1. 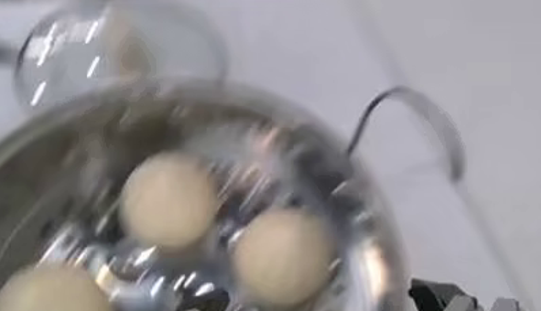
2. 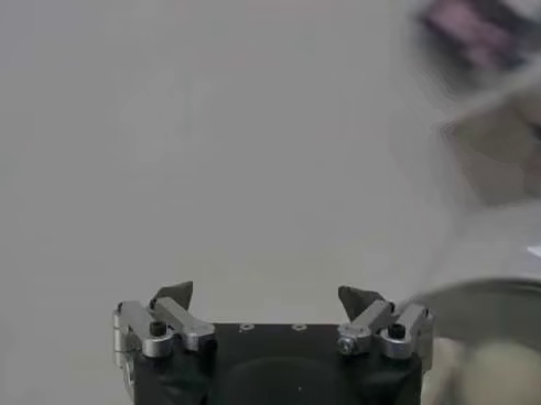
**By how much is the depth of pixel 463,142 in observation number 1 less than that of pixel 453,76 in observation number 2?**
37.0 cm

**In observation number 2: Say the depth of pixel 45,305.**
47.7 cm

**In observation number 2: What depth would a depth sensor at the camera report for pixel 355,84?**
78.8 cm

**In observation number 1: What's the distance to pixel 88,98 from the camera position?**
35.4 cm

